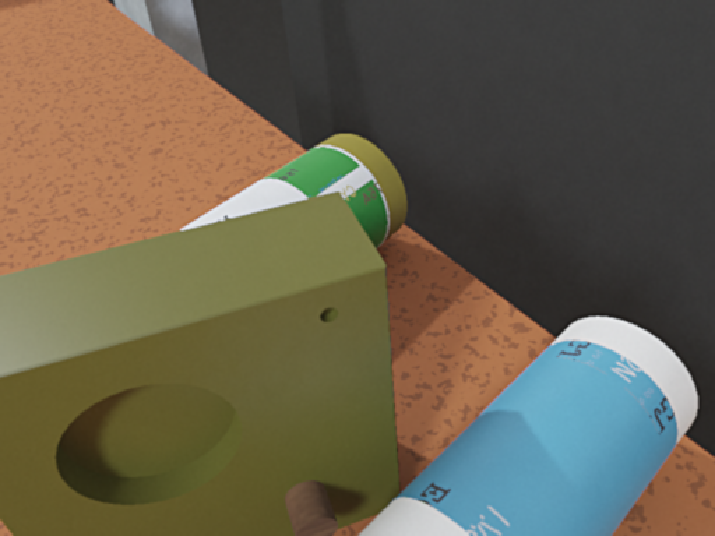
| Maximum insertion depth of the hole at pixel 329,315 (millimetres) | 3 |
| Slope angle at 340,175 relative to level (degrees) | 27 |
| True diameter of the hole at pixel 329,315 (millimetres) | 5 |
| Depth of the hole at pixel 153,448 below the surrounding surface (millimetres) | 10 |
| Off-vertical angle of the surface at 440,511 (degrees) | 77 |
